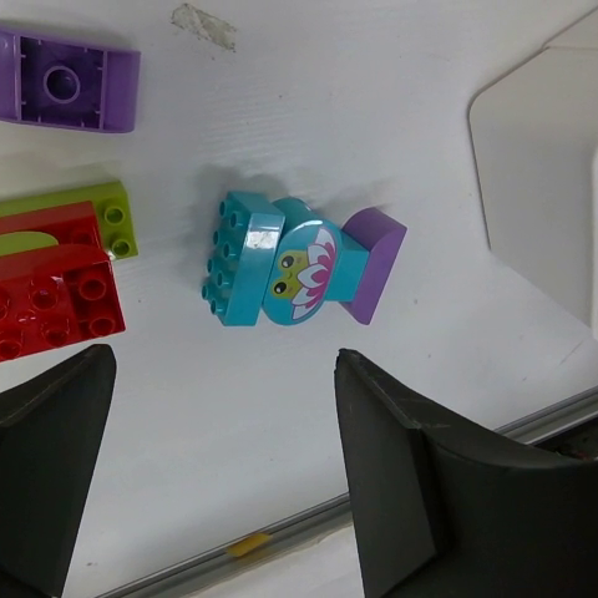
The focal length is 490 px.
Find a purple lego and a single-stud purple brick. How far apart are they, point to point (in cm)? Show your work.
Purple lego: at (369, 227), depth ≈ 27.7 cm
Single-stud purple brick: at (34, 80), depth ≈ 18.1 cm
Gap in the image plane ≈ 15.5 cm
Depth gap = 27.7 - 18.1 = 9.6 cm
Total distance = sqrt(gap in the image plane^2 + depth gap^2) = sqrt(15.5^2 + 9.6^2) = 18.2 cm
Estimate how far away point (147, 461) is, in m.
0.332
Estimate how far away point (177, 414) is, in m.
0.319
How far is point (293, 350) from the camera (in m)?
0.328
